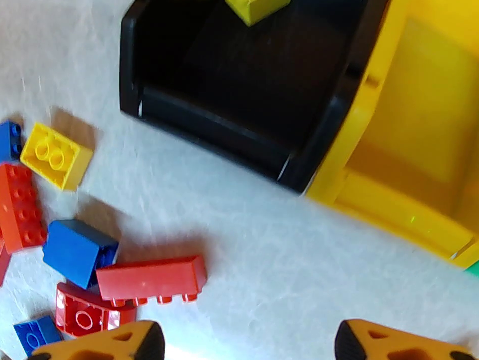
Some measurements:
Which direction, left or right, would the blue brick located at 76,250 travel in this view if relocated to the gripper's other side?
Right.
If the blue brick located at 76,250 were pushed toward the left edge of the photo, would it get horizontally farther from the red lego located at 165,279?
Yes.
